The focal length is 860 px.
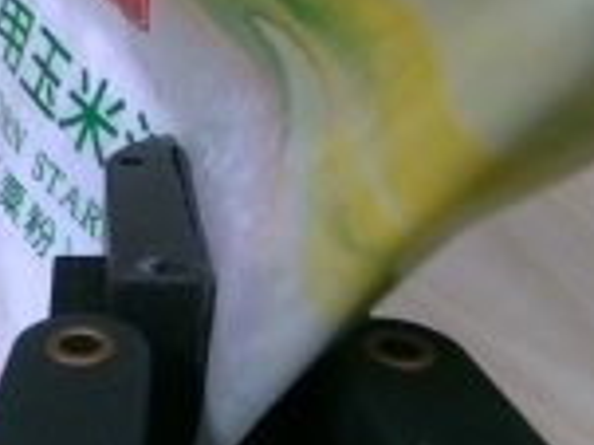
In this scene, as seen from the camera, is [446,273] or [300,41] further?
[446,273]

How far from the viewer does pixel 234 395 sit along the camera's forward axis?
0.079 meters

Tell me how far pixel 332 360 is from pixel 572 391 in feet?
0.504

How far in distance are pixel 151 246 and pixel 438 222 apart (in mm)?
26

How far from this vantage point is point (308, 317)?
7.7cm

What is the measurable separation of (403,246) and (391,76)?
0.047 feet

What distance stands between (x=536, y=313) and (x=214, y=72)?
150mm

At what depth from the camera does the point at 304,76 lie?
0.084 meters

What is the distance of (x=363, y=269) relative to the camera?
0.077 m

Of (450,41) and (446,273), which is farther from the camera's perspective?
(446,273)

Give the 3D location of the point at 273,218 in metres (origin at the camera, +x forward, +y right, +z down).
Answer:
(0.082, -0.002, 0.000)

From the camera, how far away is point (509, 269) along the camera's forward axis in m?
0.231

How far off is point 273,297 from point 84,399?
0.072ft

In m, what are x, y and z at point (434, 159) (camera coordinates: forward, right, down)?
(0.073, 0.011, -0.005)

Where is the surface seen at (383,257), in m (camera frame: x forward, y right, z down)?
(0.076, 0.007, 0.003)

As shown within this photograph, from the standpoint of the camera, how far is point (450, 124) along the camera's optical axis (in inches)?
2.85

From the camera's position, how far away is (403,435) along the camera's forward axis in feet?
0.213

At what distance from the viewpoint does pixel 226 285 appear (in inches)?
3.25

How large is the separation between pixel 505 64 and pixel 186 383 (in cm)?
3.9

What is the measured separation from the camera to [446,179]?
0.241ft
